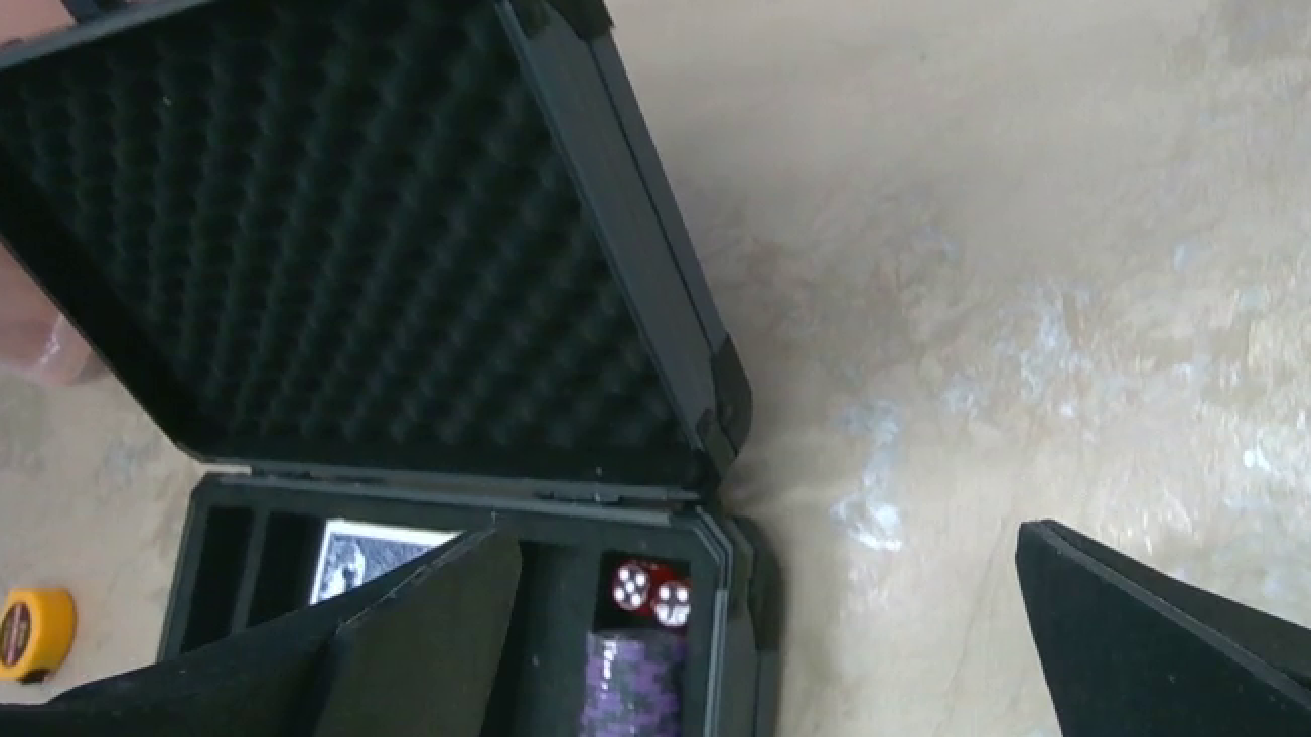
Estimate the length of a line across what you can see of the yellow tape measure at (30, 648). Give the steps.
Real size ≈ 5.7 cm
Endpoints: (24, 682), (42, 589)
Apparent size = √((42 − 24)² + (682 − 589)²) = 95 px
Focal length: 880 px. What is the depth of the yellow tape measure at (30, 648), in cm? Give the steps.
Distance from the camera = focal length × real size / apparent size = 880 × 5.7 / 95 = 52.8 cm
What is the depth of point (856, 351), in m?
0.364
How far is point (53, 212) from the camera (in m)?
0.397
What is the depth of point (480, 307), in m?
0.332
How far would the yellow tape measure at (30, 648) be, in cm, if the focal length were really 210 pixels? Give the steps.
Distance from the camera = focal length × real size / apparent size = 210 × 5.7 / 95 = 12.6 cm
